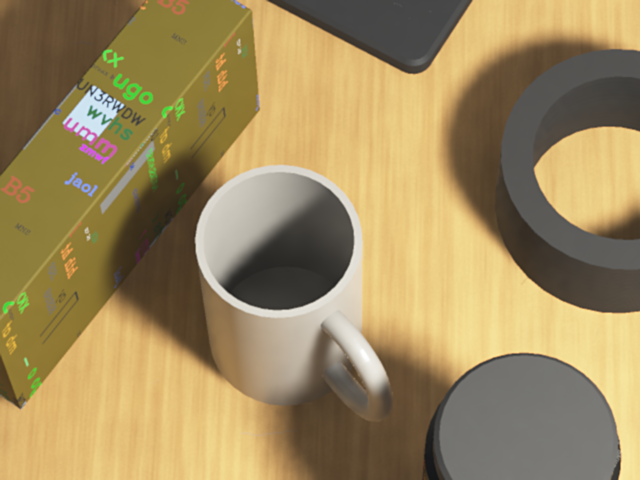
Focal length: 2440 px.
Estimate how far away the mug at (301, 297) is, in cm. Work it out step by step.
Actual size ≈ 6.5 cm
Opposite edges: (206, 315), (361, 286)
Apparent size = √((361 − 206)² + (315 − 286)²) = 158 px
Depth = focal length × actual size / apparent size = 2440 × 6.5 / 158 = 100.4 cm
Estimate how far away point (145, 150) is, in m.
0.986
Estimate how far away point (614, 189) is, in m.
1.069
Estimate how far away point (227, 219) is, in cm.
98.4
